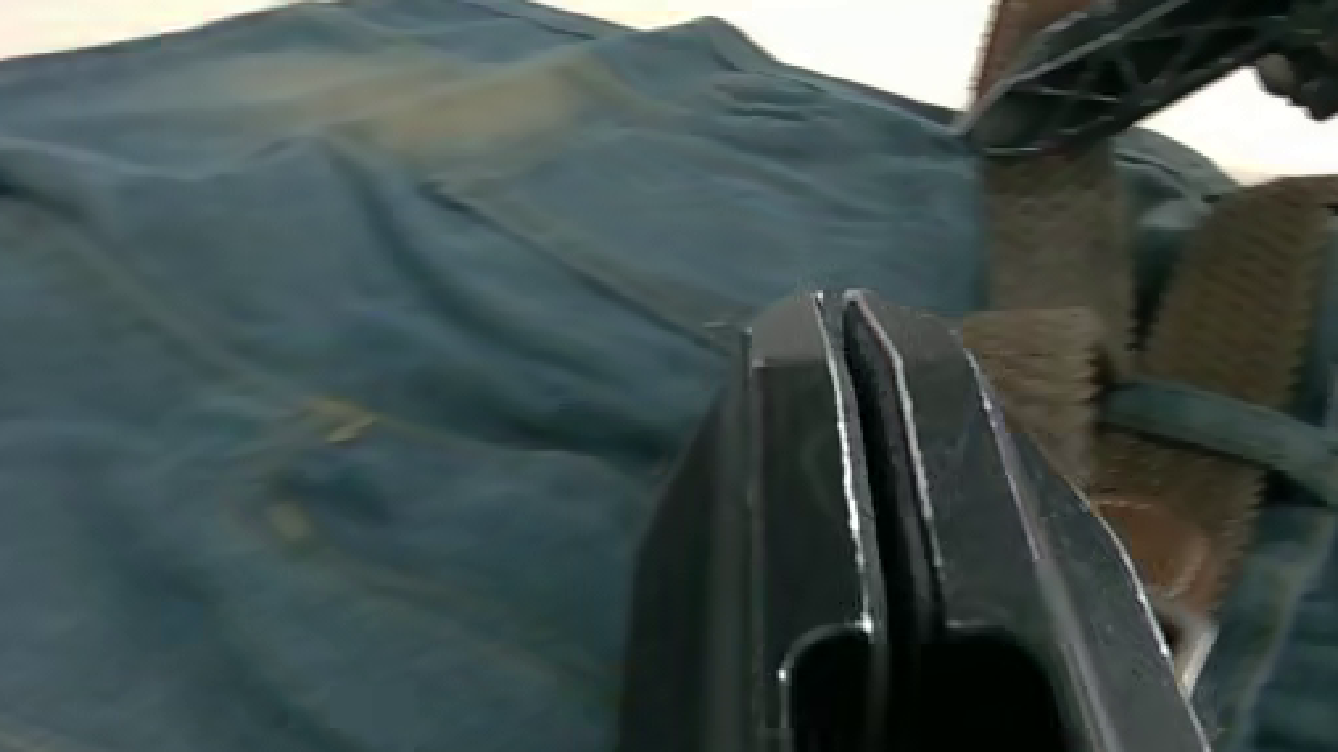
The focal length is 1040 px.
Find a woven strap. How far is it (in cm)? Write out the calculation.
Location: (1236, 315)
Edge pixels: (990, 256), (1292, 403)
Apparent size = sqrt((1292 - 990)^2 + (403 - 256)^2) = 336 px
Real size: about 6.7 cm
Distance = focal length * real size / apparent size = 1040 * 6.7 / 336 = 20.7 cm
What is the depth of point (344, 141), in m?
0.320
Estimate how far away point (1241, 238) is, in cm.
22.7
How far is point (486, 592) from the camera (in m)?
0.172
